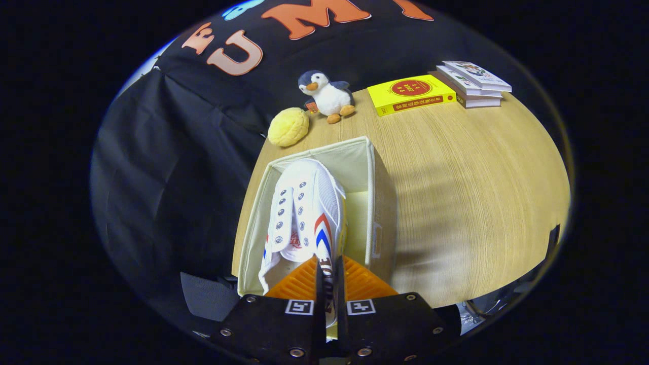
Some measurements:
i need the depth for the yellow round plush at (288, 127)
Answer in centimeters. It's about 50.7 cm away.
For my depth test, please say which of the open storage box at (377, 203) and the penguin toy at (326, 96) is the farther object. It would be the penguin toy.
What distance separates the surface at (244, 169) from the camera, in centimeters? Close to 95.6 cm.
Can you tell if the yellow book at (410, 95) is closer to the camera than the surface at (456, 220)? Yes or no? no
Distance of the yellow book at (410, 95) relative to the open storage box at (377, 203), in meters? Close to 0.423 m.
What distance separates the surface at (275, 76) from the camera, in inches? The depth is 23.7 in.
